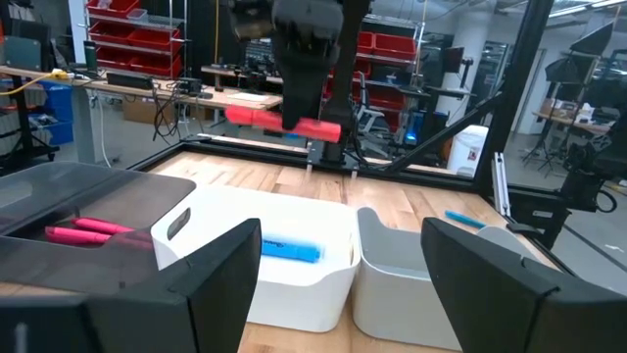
**Question:** How far is pixel (163, 98) to pixel (367, 225) (m)?
**Answer:** 1.890

**Question:** How much more distant from the viewpoint is pixel (163, 98) than pixel (168, 214) (m)?
**Answer:** 1.597

**Question:** Estimate how far from the lens pixel (62, 225) is. Measure in m.
**Answer:** 0.392

